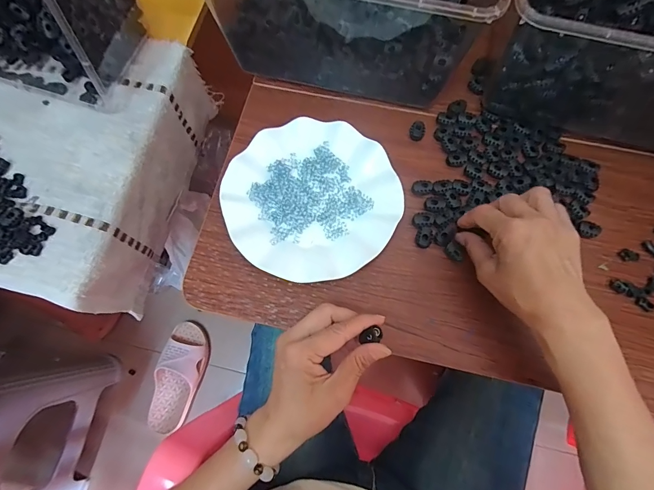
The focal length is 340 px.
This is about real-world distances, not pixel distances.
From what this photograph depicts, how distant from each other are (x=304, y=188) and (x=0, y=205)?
35.5 cm

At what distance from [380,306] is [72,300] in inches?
13.30

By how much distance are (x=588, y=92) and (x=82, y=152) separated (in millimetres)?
569

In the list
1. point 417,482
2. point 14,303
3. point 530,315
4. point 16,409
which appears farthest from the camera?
point 14,303

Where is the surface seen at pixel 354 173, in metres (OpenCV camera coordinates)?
(0.031, -0.081, 0.384)

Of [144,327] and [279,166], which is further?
[144,327]

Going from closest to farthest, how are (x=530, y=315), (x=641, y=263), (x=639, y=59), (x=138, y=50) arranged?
(x=530, y=315) → (x=639, y=59) → (x=641, y=263) → (x=138, y=50)

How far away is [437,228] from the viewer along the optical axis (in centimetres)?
36.7

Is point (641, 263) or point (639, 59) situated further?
point (641, 263)

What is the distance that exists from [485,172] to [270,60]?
27.8 centimetres

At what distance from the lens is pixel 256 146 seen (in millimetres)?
380

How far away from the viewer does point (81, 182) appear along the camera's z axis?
1.359 ft

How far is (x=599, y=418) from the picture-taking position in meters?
0.255

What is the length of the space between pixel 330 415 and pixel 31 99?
1.725 feet

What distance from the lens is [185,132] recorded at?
0.519 meters

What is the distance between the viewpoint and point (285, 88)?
43.0 centimetres

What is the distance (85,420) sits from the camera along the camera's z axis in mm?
691

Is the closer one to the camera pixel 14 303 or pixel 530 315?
pixel 530 315

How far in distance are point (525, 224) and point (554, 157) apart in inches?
6.58

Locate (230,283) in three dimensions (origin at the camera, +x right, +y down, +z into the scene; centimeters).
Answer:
(-10.2, 4.1, 36.1)

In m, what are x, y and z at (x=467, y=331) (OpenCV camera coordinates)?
(0.142, 0.087, 0.342)

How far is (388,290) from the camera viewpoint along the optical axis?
1.176ft

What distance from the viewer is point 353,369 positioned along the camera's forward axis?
11.25 inches
